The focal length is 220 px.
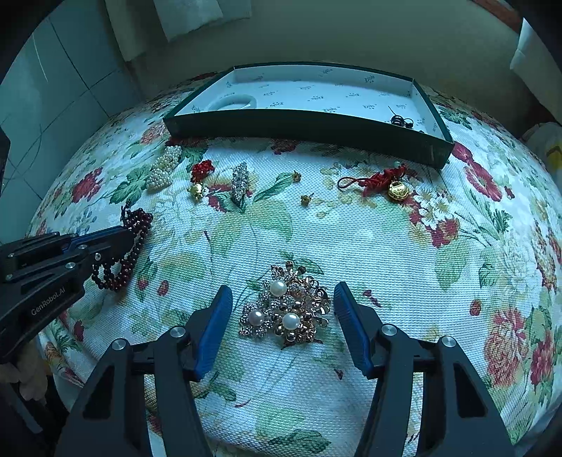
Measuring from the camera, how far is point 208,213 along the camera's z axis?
0.545 ft

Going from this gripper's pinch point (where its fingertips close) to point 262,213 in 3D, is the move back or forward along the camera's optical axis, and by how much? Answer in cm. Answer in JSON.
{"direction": "forward", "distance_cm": 3.1}

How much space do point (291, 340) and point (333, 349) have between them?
2.5 centimetres

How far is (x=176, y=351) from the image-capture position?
0.208ft

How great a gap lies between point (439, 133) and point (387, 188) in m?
0.11

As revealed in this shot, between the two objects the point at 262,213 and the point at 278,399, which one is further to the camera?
the point at 262,213

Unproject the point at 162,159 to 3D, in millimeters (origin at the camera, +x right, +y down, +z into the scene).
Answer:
(-127, -79, 190)

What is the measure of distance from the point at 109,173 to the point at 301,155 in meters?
0.28

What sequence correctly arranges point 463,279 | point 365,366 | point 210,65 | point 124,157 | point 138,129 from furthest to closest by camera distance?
point 210,65 → point 138,129 → point 124,157 → point 463,279 → point 365,366

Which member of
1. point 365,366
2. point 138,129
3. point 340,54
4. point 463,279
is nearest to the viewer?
point 365,366

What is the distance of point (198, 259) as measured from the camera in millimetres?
145

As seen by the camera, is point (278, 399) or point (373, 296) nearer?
point (278, 399)

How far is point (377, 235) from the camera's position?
5.59 inches

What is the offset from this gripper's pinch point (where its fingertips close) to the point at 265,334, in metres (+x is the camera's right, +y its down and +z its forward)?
(-0.011, 0.020, -0.014)

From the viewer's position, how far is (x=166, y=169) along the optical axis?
0.644ft

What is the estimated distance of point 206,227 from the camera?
0.16 meters

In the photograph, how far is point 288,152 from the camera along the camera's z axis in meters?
0.20

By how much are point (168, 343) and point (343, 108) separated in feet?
0.96

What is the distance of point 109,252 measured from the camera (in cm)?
11.5

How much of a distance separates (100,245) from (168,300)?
0.206 feet

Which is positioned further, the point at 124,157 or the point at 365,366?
the point at 124,157

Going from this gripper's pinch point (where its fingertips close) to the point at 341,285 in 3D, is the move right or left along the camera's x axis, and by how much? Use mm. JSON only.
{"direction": "right", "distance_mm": 30}

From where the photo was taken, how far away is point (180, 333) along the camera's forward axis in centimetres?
7.3

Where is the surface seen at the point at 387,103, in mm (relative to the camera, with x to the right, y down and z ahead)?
(153, -193, 245)

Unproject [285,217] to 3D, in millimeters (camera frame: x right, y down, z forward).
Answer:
(2, -13, 157)

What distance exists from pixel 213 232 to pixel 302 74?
0.32 meters

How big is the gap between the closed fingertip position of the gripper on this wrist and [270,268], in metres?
0.02
